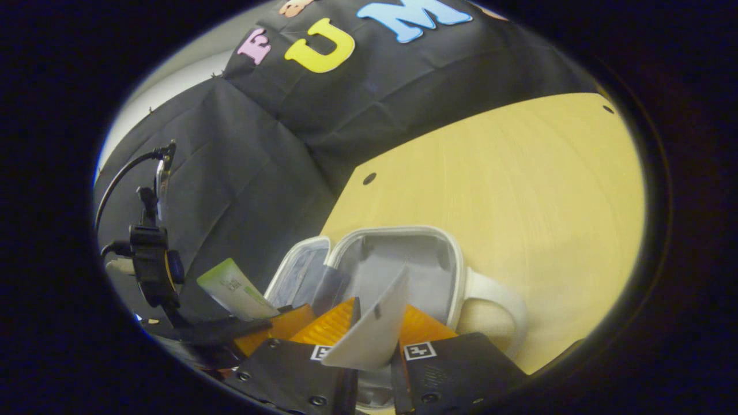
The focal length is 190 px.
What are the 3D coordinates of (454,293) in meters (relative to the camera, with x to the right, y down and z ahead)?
(0.077, 0.084, 0.139)

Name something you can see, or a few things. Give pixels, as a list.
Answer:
- white tube [374, 328]

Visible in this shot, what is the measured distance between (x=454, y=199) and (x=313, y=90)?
30.07 inches

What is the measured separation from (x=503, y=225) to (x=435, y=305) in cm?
14.8

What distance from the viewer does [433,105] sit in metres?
0.55

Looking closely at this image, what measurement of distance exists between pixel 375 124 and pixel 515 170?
0.65 m

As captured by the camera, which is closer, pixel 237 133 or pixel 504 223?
pixel 504 223

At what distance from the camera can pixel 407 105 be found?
1.949 ft

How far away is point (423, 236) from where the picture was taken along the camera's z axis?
0.22 m

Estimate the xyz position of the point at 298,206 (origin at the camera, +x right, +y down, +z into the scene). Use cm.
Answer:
(-41.9, -3.7, 105.0)

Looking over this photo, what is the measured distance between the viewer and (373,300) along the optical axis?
10.10 inches

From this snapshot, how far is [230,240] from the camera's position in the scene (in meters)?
0.81

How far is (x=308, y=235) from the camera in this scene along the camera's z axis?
105.5cm

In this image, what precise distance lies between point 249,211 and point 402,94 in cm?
100.8

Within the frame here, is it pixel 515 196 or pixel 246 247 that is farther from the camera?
pixel 246 247

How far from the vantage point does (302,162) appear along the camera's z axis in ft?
3.06

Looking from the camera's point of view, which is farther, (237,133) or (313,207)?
(313,207)

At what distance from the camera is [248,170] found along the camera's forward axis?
2.809 ft
